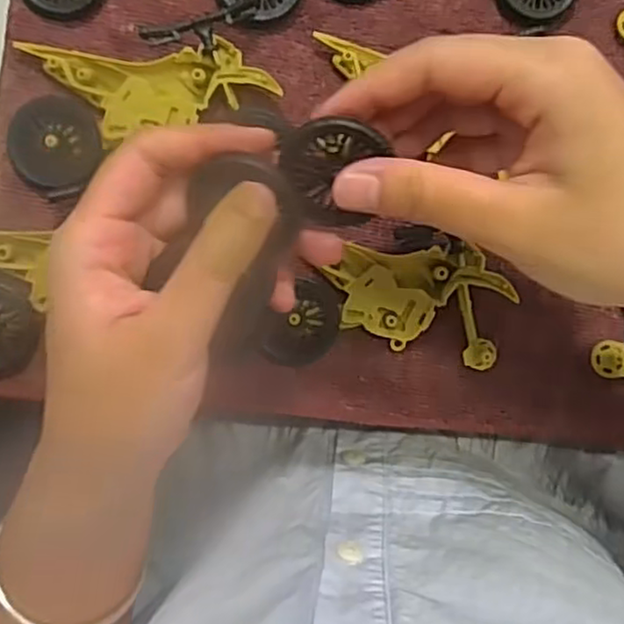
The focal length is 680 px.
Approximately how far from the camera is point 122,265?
8.51 inches

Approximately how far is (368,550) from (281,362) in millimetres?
83

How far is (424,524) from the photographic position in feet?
0.97

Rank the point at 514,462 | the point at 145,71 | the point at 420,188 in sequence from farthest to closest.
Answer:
the point at 514,462
the point at 145,71
the point at 420,188

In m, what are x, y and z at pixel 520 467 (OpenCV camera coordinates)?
(0.109, 0.080, 0.352)

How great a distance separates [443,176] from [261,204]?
0.06 meters

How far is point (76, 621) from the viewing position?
258 mm

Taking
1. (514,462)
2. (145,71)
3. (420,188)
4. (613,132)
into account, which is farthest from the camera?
(514,462)

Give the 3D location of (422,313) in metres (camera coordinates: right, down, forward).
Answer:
(0.049, 0.000, 0.292)

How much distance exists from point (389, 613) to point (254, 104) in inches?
8.12

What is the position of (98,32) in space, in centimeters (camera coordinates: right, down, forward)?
(-9.1, -12.0, 28.8)

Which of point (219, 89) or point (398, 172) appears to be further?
point (219, 89)

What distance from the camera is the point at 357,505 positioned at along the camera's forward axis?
31.0 cm

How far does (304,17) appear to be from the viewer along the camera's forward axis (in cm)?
29.2

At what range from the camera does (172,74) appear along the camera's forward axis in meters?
0.28

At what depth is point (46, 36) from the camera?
288 mm

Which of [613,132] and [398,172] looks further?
[398,172]

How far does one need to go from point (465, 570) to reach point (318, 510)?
7.6cm

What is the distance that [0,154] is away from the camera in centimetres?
29.0

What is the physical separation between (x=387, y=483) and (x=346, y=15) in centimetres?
21.6

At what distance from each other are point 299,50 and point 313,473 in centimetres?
19.9

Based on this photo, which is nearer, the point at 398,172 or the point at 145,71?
the point at 398,172

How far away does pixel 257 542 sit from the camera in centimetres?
29.2
